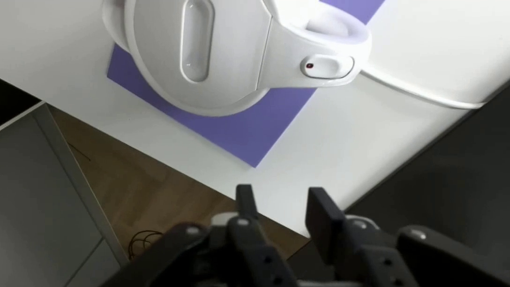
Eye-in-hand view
depth from camera for the small switch
Round it. Answer in a sentence. Answer: Along the camera's viewing axis, the small switch is 24 centimeters out.
closer one? the white kettle / the purple sheet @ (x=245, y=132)
Answer in a sentence. Answer: Between the purple sheet and the white kettle, the nearer to the camera turns out to be the white kettle.
would the small switch be more than 3.6 centimeters across Answer: no
